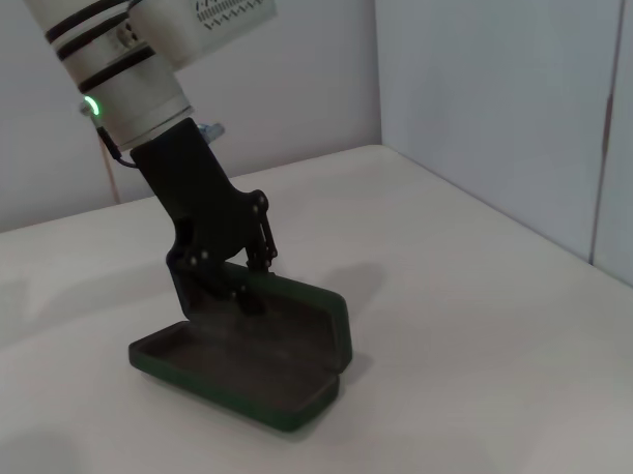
Pixel column 626, row 198 is how far from the camera? Tell me briefly.
Answer:
I'd say 20.8 in.
Estimate how far from the lens pixel column 446, row 455 is. Tell me briefly.
Answer:
Depth: 16.1 in.
Pick the nearer of pixel column 20, row 22 and pixel column 562, row 394. Tell me briefly.
Answer:
Pixel column 562, row 394, it seems.
What depth does the camera see pixel column 425, row 71 at? Tell me briefly.
Answer:
Somewhere near 29.8 in.
Measure how far pixel column 20, row 22 and pixel column 425, row 71 are from each other. Tell me briefly.
Answer:
Roughly 18.1 in.
Of pixel column 52, row 258 and pixel column 626, row 321, which has the smaller depth? Tell me briefly.
Answer:
That's pixel column 626, row 321.
